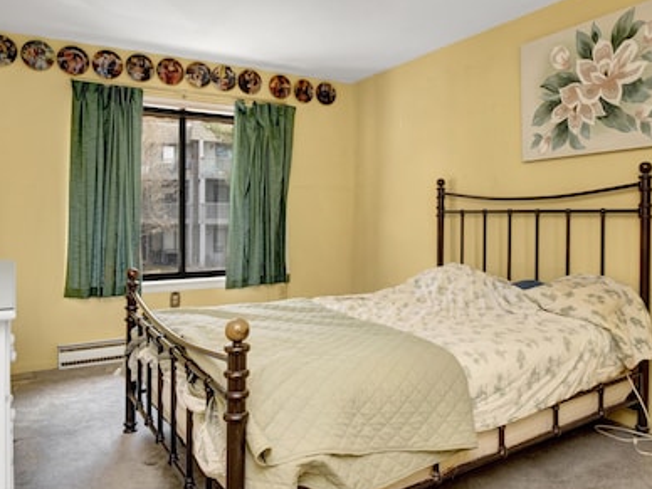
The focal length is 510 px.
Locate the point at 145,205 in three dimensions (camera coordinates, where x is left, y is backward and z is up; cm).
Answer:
(147, -438, 33)

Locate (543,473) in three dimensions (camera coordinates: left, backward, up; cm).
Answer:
(-98, -225, -102)

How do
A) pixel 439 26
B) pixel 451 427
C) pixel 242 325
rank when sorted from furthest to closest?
pixel 439 26, pixel 451 427, pixel 242 325

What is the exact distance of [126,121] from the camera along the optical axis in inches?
158

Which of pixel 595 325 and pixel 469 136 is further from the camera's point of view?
pixel 469 136

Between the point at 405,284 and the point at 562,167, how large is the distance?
1.23 meters

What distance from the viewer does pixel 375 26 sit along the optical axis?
3389 mm

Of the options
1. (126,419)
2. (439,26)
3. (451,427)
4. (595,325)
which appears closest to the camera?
(451,427)

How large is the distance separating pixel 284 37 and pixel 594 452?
3205 mm

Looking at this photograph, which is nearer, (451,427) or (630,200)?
(451,427)

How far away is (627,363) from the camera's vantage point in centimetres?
242

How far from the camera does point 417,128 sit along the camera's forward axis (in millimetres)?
4125

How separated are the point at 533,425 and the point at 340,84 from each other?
365 cm

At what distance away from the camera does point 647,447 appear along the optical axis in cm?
243

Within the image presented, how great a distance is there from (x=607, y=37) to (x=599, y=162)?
2.23 feet

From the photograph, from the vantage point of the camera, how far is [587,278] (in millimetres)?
2670

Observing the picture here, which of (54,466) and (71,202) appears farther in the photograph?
(71,202)

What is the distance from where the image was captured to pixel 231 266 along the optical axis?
4496mm

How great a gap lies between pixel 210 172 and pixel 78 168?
1052mm

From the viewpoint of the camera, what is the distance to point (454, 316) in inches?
105

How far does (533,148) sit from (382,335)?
5.45 feet

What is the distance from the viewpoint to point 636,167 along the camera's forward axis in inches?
101

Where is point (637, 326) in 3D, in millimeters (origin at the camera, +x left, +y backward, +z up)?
(-1559, -2438, -410)
